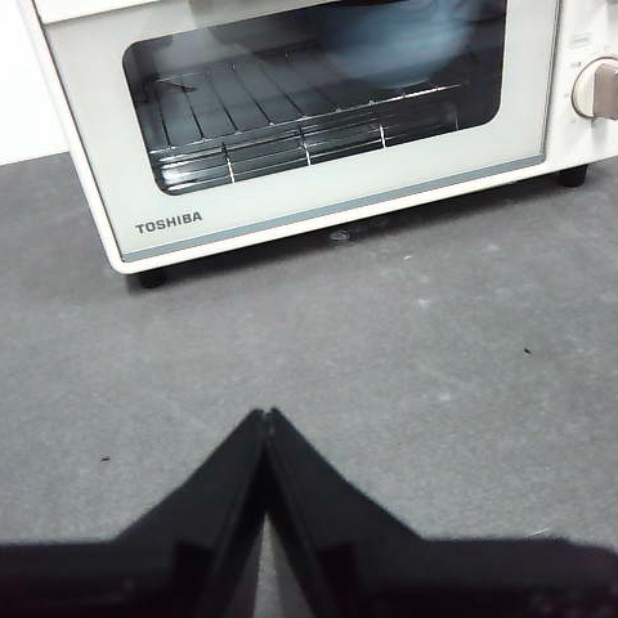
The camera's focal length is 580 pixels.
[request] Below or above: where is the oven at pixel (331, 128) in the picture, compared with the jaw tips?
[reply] Above
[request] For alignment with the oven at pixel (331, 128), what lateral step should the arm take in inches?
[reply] Right 1.6 inches
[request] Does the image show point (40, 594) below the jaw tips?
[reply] Yes
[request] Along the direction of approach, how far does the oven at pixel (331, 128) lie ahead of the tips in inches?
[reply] 10.5 inches
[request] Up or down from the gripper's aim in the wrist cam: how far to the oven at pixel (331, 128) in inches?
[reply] Up 2.0 inches
